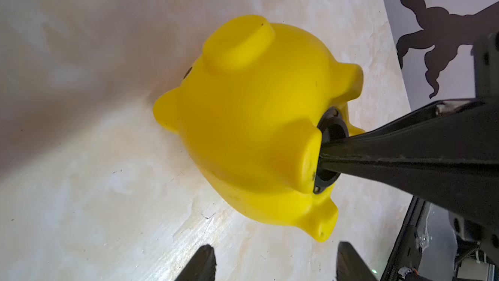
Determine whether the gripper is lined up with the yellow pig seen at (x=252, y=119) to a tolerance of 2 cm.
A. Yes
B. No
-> B
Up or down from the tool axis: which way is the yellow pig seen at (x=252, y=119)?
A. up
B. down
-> A
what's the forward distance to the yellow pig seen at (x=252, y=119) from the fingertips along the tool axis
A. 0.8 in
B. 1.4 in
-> B
